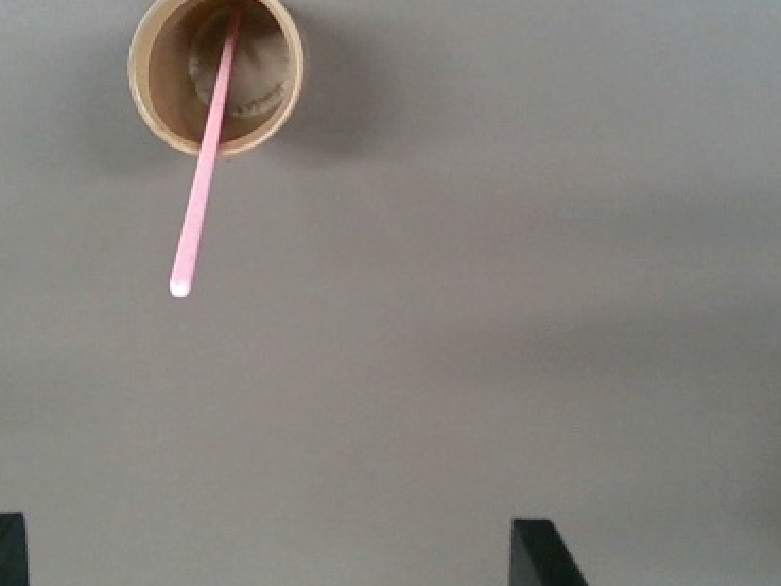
Query: How does the arm need to move the fingertips, in the gripper frame, to reach the chopstick at (x=204, y=170)?
a: 4 cm to the right, 7 cm down, 21 cm forward
b: 4 cm to the left, 7 cm up, 21 cm forward
c: 4 cm to the left, 7 cm down, 21 cm forward
d: 4 cm to the right, 7 cm up, 21 cm forward
Result: b
